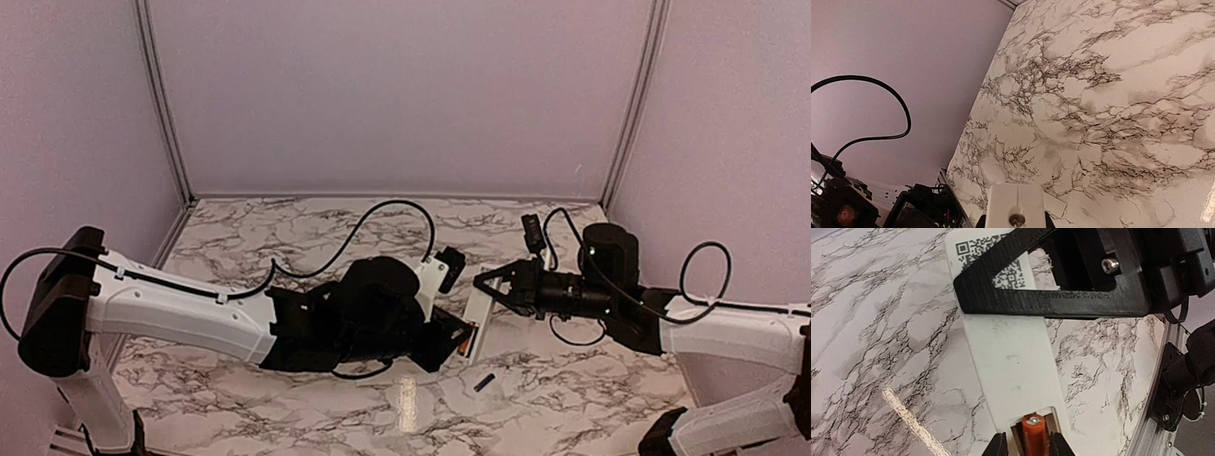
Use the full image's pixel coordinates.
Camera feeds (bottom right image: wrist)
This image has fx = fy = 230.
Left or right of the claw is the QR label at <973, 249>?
left

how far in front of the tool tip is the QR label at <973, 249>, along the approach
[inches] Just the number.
1.2

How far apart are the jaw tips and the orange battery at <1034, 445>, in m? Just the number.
0.003

